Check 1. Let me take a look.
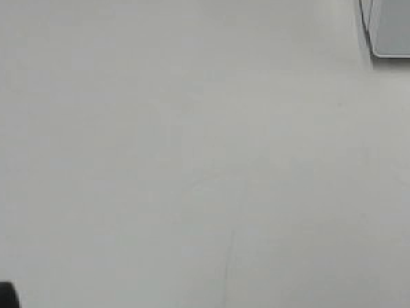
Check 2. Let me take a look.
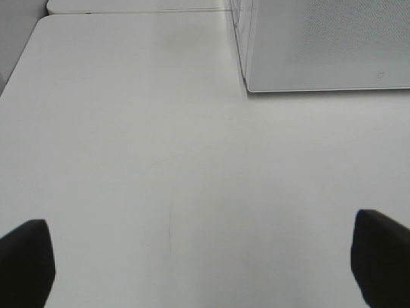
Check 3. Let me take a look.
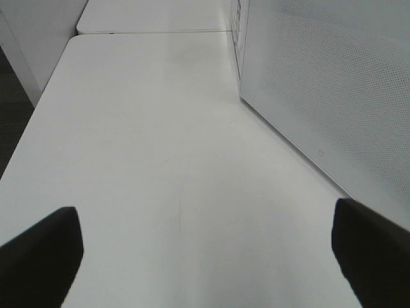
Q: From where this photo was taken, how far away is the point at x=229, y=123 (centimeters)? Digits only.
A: 50.5
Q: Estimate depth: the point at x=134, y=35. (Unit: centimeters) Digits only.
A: 69.1
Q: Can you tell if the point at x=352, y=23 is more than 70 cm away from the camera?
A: Nope.
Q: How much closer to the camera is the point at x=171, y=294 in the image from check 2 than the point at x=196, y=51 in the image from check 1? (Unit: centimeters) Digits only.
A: 20.6
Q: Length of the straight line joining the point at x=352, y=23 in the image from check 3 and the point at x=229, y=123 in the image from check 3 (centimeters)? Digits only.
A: 24.2
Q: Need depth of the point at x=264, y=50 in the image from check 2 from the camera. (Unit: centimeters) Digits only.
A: 46.6
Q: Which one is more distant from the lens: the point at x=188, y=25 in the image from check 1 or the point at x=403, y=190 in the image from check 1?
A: point at x=188, y=25 in the image from check 1
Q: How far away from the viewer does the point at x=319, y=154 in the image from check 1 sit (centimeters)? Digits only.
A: 47.8
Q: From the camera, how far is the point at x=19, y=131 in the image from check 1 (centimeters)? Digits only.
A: 50.8
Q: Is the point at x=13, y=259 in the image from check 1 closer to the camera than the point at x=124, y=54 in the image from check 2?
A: Yep.
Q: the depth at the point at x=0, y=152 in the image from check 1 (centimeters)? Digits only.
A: 49.6
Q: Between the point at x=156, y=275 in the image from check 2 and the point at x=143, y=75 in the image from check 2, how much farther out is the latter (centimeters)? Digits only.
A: 20.4
